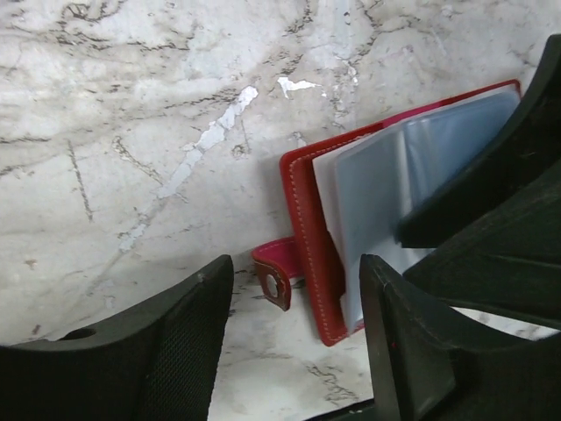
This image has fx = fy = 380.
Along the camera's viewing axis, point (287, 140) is 18.1 centimetres out.
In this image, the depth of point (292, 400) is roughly 20.2 centimetres.
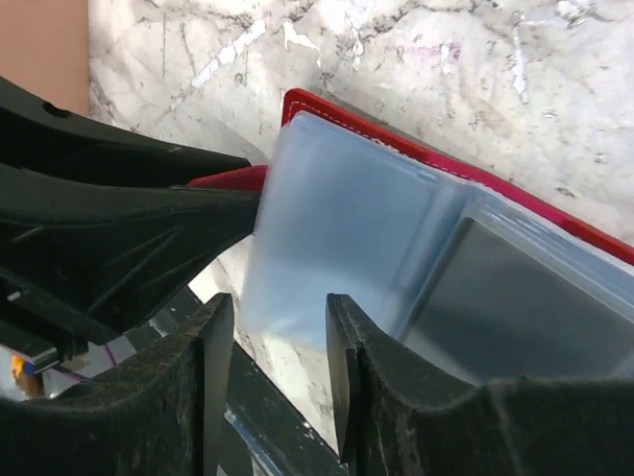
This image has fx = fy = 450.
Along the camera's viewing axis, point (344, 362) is 10.1 centimetres out.
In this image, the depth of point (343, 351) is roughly 10.1 centimetres.
